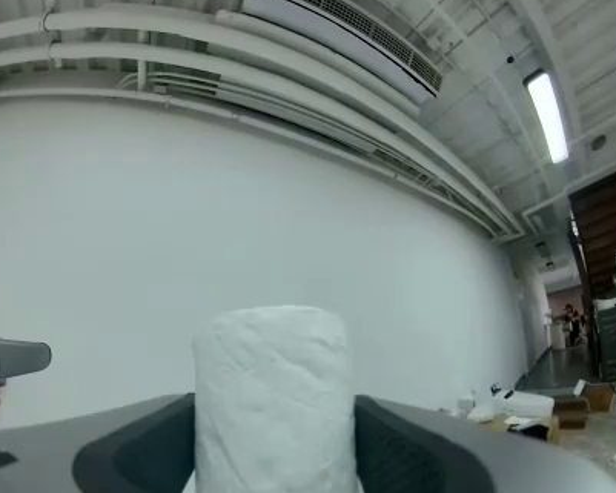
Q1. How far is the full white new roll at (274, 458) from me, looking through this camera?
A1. 0.057 metres

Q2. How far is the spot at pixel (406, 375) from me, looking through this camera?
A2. 1.316 metres

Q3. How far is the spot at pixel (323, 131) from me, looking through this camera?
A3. 1.623 metres

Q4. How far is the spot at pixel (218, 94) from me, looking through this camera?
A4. 1.236 metres

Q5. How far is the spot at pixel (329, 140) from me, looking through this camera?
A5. 1.700 metres

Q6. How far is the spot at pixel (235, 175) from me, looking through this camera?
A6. 1.226 metres

